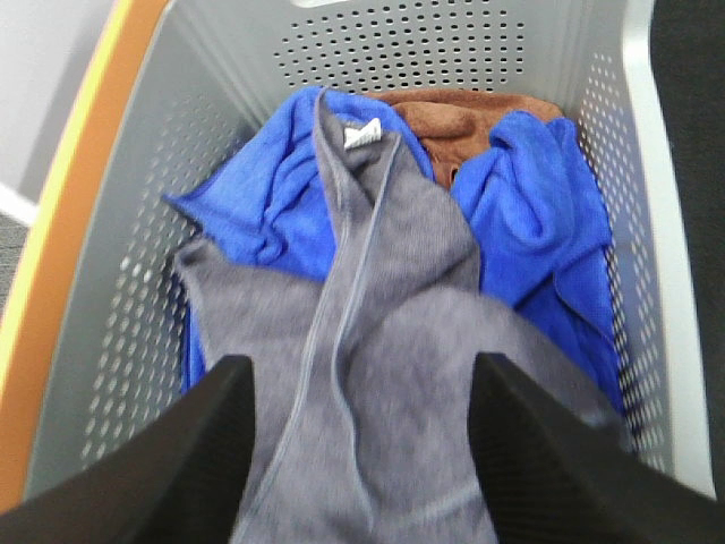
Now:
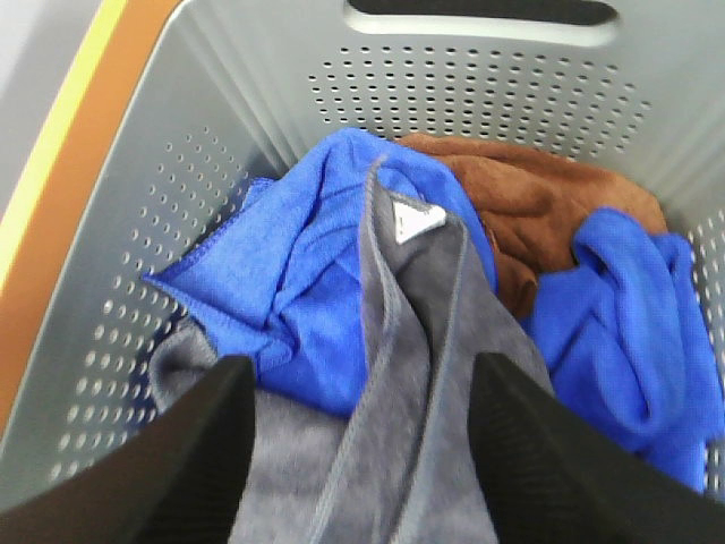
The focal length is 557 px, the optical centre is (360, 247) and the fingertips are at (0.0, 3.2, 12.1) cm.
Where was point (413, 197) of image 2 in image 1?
[359, 124]
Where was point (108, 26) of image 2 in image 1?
[120, 19]
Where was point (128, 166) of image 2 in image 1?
[143, 113]
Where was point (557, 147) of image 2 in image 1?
[476, 83]
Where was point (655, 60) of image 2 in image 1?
out of view
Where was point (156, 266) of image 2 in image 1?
[173, 193]
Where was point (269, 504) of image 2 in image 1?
[272, 347]
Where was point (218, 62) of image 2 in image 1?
[203, 45]
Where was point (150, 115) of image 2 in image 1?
[156, 77]
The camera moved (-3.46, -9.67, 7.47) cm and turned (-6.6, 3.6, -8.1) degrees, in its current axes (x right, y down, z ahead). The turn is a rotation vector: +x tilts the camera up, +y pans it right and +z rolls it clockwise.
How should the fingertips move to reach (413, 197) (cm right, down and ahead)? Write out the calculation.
Match in image 1: (359, 124)
Lens distortion: small
Corrected for the turn = (359, 124) rotated by (6.6, -3.6, 8.1) degrees = (346, 53)
Parallax in y = 53 - 197 = -144 px
Pixels from centre = 53 - 247 = -194 px
Depth = (focal length * move down - pixels from centre * move ahead) / parallax = (557 * (-9.67) - (-194) * 7.47) / (-144) = (-5386.19 - (-1449.18)) / (-144) = -3937.01 / (-144) = 27.3 cm
Right of the camera = (x - centre x) * depth / focal length = (413 - 360) * 27.3 / 557 = 2.6 cm
Down from the camera = (y - centre y) * depth / focal length = (197 - 247) * 27.3 / 557 = -2.5 cm
From the fingertips = (right, down, depth) - fingertips = (2.6, -2.5, 27.3) - (0.0, 3.2, 12.1) = (2.6, -5.7, 15.2) cm
If I closed now, would that point be between the fingertips? no
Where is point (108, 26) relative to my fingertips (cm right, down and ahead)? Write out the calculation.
Match in image 1: (120, 19)
Lens distortion: small
Corrected for the turn = (120, 19) rotated by (6.6, -3.6, 8.1) degrees = (104, -106)
Parallax in y = -106 - 26 = -132 px
Pixels from centre = -106 - 247 = -353 px
Depth = (focal length * move down - pixels from centre * move ahead) / parallax = (557 * (-9.67) - (-353) * 7.47) / (-132) = (-5386.19 - (-2636.91)) / (-132) = -2749.28 / (-132) = 20.8 cm
Right of the camera ≈ -9.3 cm
Down from the camera ≈ -8.1 cm
From the fingertips = (right, down, depth) - fingertips = (-9.3, -8.1, 20.8) - (0.0, 3.2, 12.1) = (-9.3, -11.3, 8.7) cm
If I closed now, would that point be between the fingertips? no
